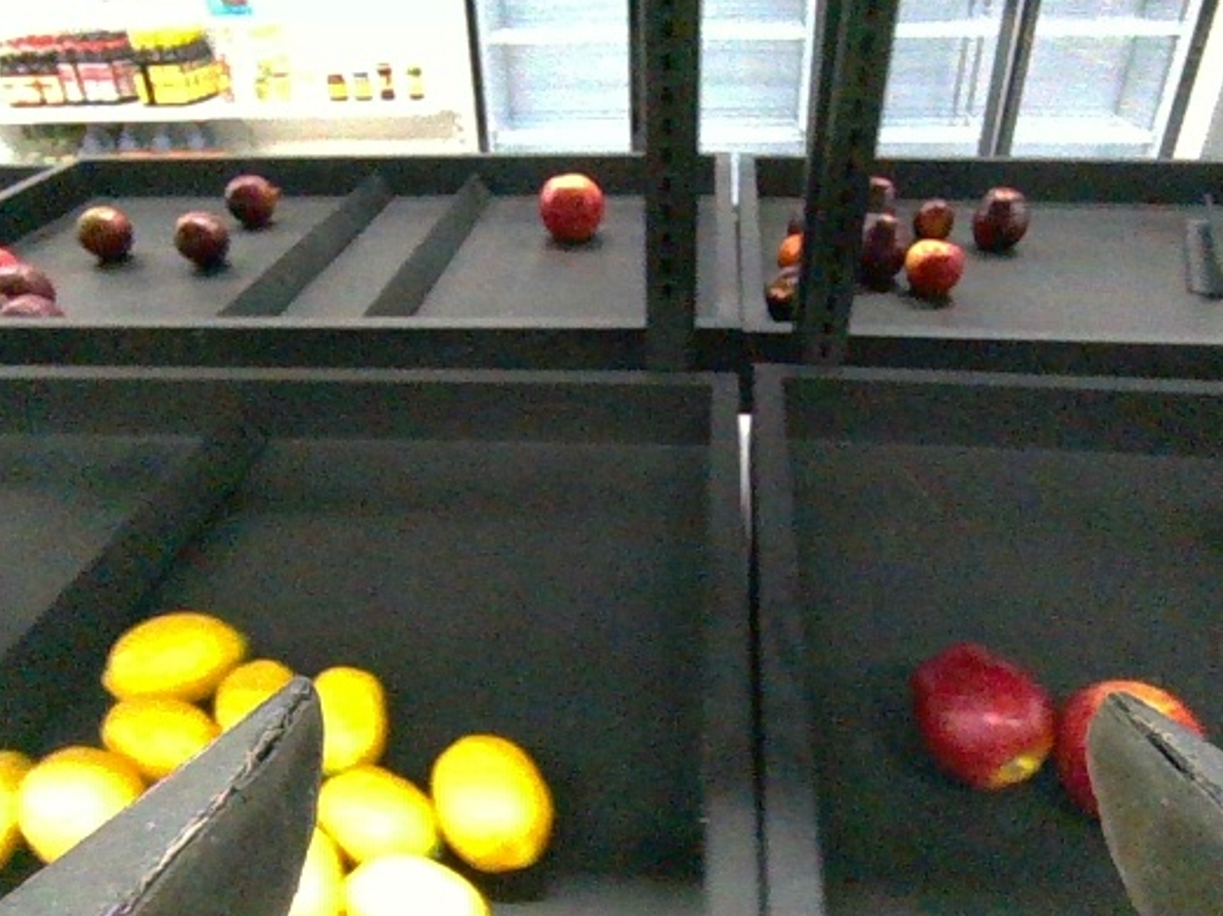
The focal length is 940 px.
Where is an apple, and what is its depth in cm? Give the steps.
Pixel: (985, 715)
Edges: (937, 655), (1028, 777)
Size in the image = √((1028 - 937)² + (777 - 655)²) = 152 px
Physical size ≈ 8.7 cm
Depth = focal length × physical size / size in the image = 940 × 8.7 / 152 = 53.8 cm
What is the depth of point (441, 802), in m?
0.532
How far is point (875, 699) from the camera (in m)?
0.642
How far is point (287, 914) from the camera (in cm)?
9.2
